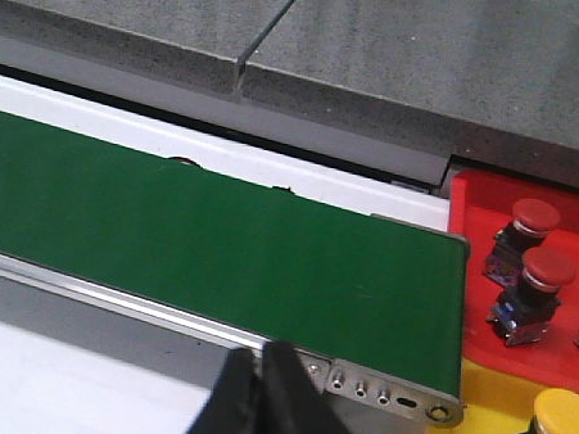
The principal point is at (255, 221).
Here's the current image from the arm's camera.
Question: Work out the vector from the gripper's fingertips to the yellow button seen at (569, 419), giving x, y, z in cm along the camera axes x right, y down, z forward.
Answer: 17.4, 8.0, 24.4

